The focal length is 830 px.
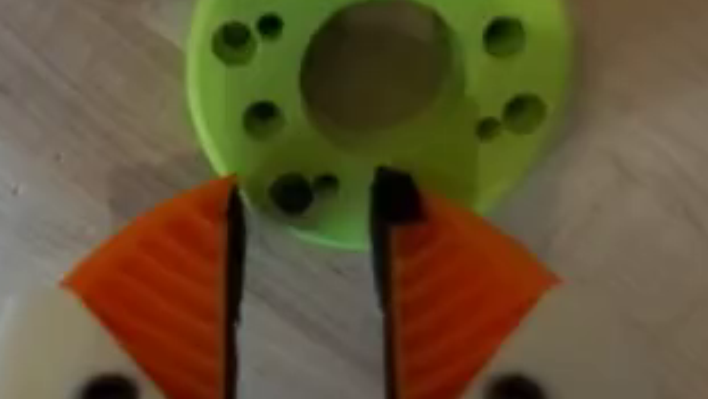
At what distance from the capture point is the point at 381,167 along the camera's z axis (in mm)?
203

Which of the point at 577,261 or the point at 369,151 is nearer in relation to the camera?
the point at 369,151

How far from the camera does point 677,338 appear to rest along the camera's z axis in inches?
9.78

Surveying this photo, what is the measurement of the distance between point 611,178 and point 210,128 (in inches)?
4.22

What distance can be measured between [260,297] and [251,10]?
0.079m

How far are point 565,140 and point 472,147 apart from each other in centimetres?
2.9

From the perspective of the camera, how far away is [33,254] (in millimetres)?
214

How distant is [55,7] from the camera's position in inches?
7.61

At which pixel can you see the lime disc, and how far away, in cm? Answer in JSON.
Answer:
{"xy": [374, 51], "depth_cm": 21.2}

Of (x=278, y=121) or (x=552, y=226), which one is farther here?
(x=552, y=226)

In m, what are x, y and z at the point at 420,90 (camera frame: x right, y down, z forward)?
(0.017, -0.028, 0.215)

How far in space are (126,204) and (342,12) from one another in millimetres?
74

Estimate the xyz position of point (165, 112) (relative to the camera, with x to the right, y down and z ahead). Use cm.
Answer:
(-4.7, -2.2, 20.6)

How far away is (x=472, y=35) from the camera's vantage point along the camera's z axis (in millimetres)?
203

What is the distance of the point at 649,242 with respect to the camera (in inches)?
9.30

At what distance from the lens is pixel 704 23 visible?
8.51 inches

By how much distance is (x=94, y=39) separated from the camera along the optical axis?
197mm
